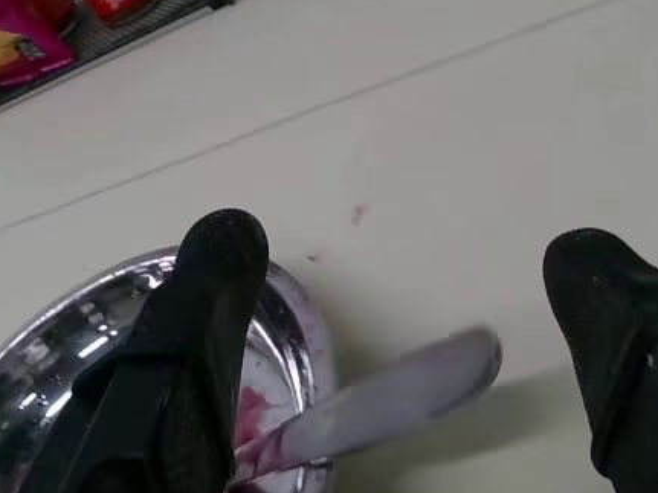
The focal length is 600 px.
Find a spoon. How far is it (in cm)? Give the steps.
Pixel: (329, 432)
Endpoints: (348, 386), (379, 443)
Span in pixels = sqrt((379 - 348)^2 + (443 - 386)^2) = 65 px
Actual span: about 1.3 cm
Depth = focal length * actual span / span in pixels = 600 * 1.3 / 65 = 12.0 cm
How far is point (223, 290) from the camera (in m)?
0.082
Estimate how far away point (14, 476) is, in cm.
19.0
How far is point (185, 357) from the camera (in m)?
0.067
